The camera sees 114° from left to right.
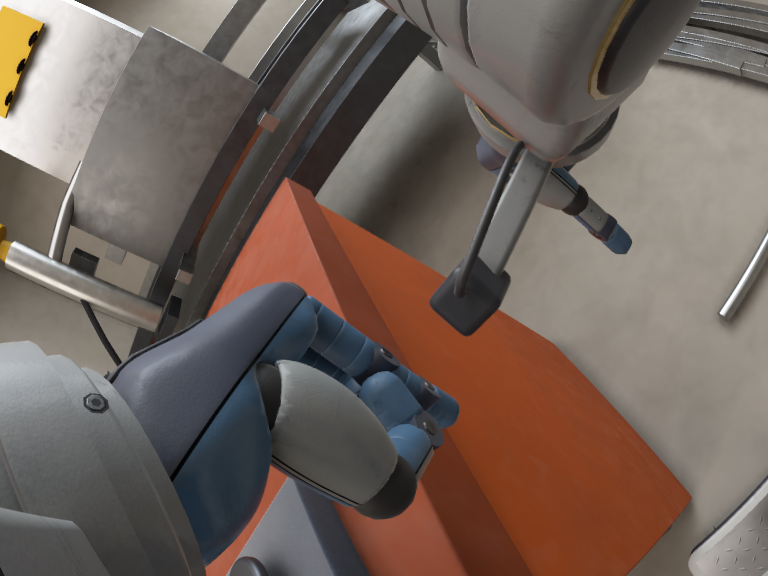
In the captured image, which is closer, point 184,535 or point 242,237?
point 184,535

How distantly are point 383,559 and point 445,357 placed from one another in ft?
0.77

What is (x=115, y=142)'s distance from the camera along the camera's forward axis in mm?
1134

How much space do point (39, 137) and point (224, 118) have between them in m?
0.86

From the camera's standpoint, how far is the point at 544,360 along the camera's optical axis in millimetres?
733

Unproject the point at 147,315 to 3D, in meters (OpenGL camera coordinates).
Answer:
(-0.922, -0.107, -1.302)

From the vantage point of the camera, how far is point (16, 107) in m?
0.93

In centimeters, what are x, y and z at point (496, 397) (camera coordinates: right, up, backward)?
(11.5, -11.2, -37.1)

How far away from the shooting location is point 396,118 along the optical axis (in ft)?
8.41

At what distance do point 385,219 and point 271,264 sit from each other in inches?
67.55

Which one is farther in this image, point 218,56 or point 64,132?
point 218,56

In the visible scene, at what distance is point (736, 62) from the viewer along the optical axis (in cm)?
70.6

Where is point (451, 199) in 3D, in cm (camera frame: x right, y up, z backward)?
(31.4, 41.1, -173.7)

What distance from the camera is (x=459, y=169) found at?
1.77 m

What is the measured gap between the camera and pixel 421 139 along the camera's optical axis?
217.0cm

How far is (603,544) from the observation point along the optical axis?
0.23 m

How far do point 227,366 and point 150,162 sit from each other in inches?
60.18

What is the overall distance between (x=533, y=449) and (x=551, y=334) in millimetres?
875

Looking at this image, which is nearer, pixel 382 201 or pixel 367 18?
pixel 367 18

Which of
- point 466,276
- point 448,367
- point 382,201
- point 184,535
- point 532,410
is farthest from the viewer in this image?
point 382,201

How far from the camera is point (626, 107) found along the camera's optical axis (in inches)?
44.21

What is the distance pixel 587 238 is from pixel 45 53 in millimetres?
2147

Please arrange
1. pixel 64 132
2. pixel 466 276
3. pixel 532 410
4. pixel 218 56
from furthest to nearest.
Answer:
1. pixel 218 56
2. pixel 64 132
3. pixel 532 410
4. pixel 466 276
